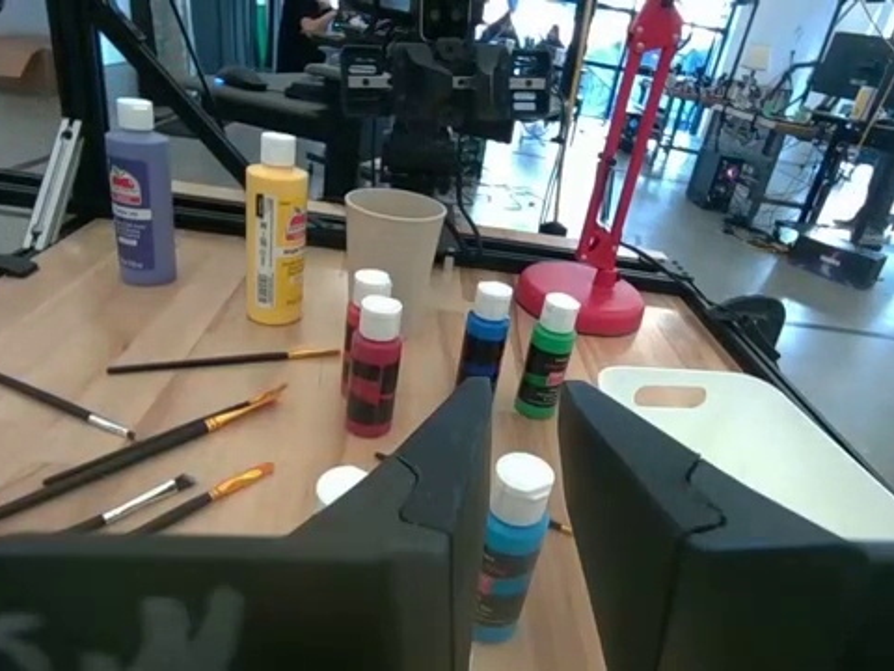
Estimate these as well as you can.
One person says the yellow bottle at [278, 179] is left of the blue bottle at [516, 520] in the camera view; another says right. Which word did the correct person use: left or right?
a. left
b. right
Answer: a. left
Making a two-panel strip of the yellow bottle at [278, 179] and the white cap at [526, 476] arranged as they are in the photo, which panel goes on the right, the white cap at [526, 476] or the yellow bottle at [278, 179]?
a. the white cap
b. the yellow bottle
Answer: a. the white cap
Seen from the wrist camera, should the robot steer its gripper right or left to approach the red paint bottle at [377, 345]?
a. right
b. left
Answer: b. left
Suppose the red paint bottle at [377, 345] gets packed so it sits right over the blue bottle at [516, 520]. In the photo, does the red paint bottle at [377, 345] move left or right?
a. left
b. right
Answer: b. right
